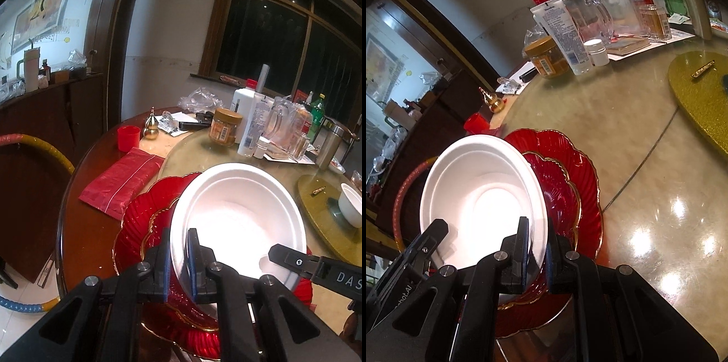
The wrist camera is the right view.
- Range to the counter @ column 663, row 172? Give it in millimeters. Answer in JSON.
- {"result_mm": 160}
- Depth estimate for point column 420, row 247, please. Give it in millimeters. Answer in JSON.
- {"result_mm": 107}
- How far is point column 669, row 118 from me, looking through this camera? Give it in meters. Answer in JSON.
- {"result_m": 0.181}
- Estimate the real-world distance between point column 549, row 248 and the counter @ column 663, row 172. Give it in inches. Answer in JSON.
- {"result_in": 6.1}
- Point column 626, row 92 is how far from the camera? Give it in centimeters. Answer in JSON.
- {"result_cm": 23.8}
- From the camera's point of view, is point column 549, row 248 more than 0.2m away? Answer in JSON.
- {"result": false}
